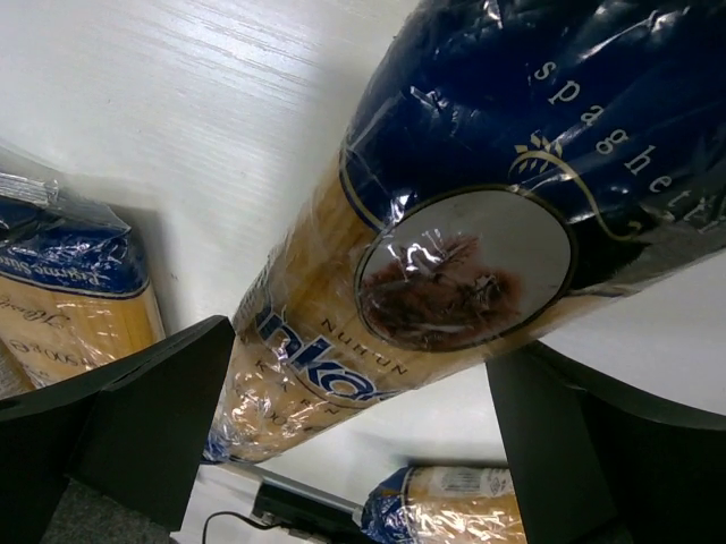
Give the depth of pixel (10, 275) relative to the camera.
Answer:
16.2 centimetres
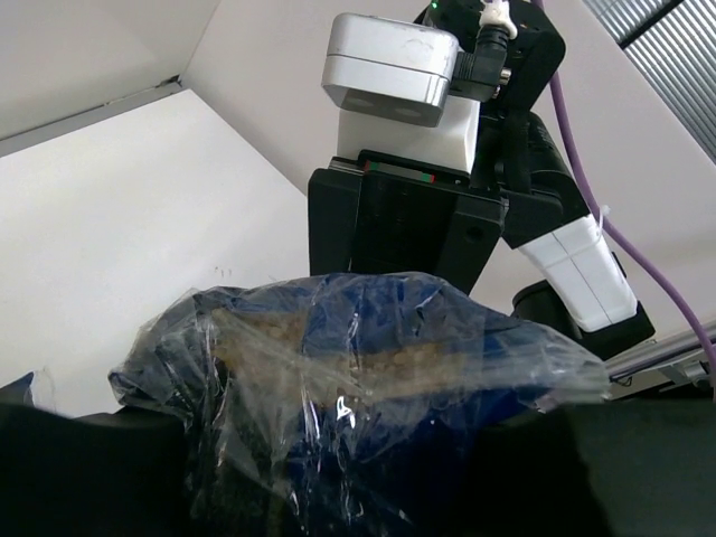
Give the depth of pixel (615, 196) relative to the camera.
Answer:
71.0 centimetres
